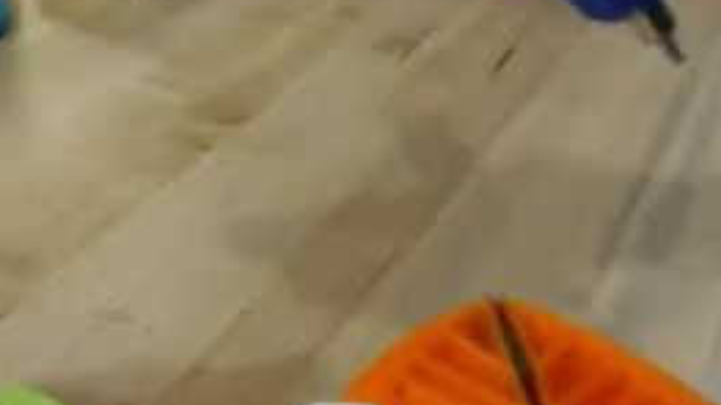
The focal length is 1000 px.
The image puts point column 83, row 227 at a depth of five hundred four millimetres.
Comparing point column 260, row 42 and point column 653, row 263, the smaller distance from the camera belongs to point column 653, row 263.
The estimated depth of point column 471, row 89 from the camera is six hundred sixty-eight millimetres.
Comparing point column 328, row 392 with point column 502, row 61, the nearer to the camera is point column 328, row 392.
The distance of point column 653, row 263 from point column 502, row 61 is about two hundred thirty-five millimetres.
